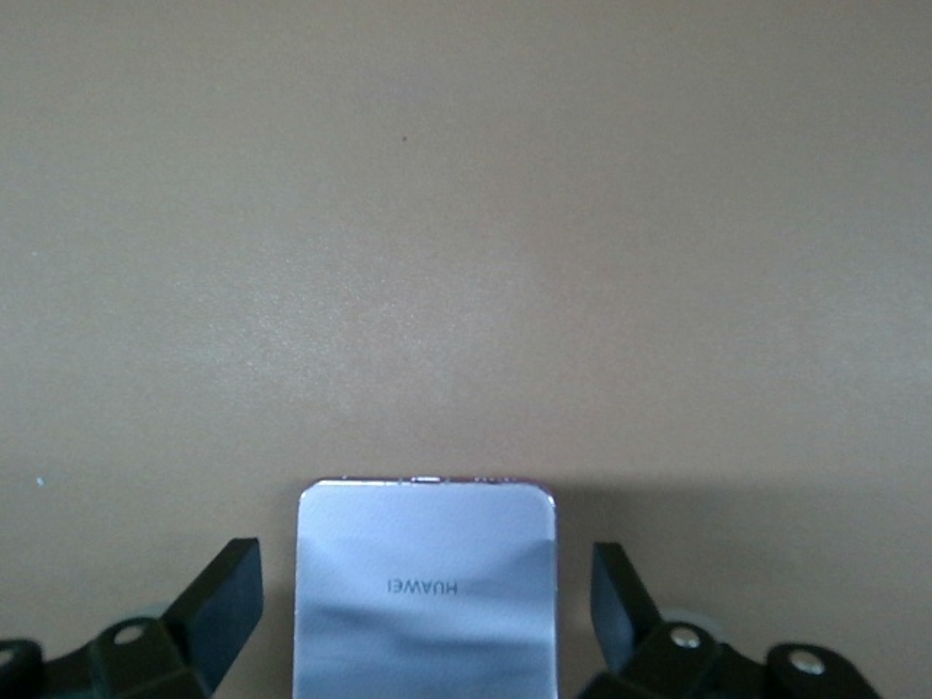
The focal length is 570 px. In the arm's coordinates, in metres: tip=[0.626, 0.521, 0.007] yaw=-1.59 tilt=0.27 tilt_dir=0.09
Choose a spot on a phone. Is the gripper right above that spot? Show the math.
Phone: at (425, 583)
Where the gripper would land: (432, 556)
Error right in the image ≈ -0.002 m
Error up in the image ≈ -0.006 m
Image right, in the arm's axes = (cos(yaw), sin(yaw)) = (cos(-1.59), sin(-1.59)) = (-0.019, -1.000)
Image up, in the arm's axes = (-sin(yaw), cos(yaw)) = (1.000, -0.019)
Move = error right × image right + error up × image up = -0.002 × (-0.019, -1.000) + (-0.006) × (1.000, -0.019) = (-0.006, 0.002) m
New position = tip + move = (0.626, 0.521) + (-0.006, 0.002) = (0.620, 0.523) m
Length of the move = √((-0.006)² + 0.002²) = 0.006 m
Lined up (within 0.02 m)? 0.006 < 0.02, so yes
